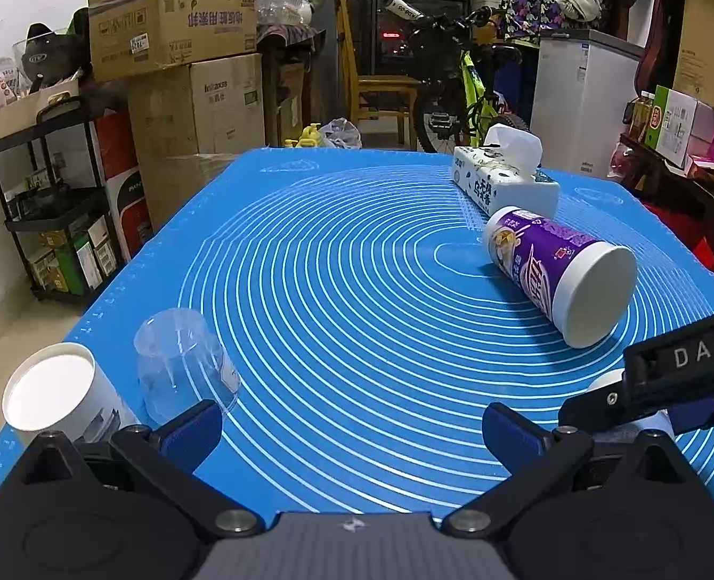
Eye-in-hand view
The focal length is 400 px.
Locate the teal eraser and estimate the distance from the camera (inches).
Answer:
Can't see any teal eraser.
Find the purple cup. Give the pixel, then the depth in inches.
Answer:
(557, 271), 9.6 inches
Depth reading at the white paper cup near (58, 393)?
Answer:
About 4.8 inches.
Range to pixel (513, 17)?
Answer:
About 63.2 inches.
Where in the image do you see the tissue pack, and how far from the camera (in inches)?
Answer:
(506, 180), 15.8 inches
